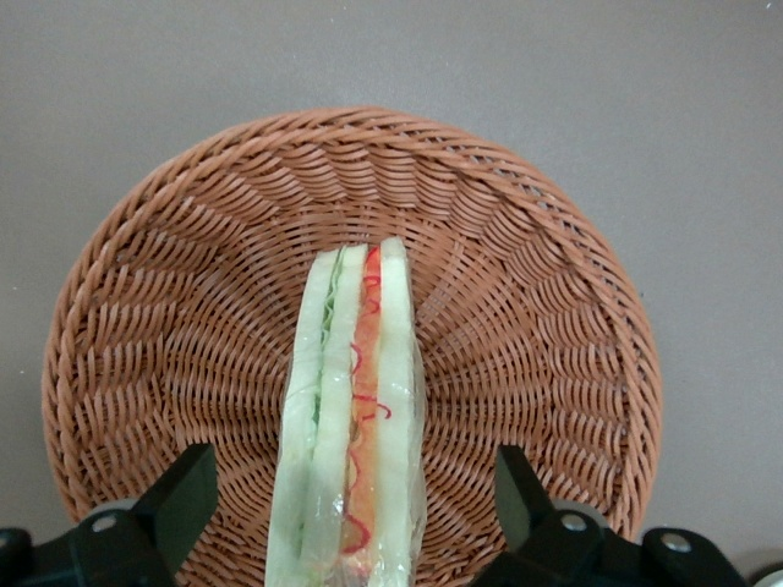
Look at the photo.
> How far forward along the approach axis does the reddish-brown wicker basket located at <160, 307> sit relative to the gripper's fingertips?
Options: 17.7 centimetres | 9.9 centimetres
9.9 centimetres
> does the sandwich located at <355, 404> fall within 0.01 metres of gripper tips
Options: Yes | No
No
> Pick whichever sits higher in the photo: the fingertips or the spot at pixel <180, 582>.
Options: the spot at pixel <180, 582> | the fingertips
the fingertips
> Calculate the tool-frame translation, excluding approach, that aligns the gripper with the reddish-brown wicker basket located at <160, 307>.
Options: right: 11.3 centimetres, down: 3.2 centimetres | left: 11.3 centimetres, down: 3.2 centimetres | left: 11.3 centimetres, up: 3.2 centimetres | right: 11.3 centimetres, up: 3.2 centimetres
left: 11.3 centimetres, up: 3.2 centimetres
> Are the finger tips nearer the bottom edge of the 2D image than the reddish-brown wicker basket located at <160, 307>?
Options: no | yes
yes
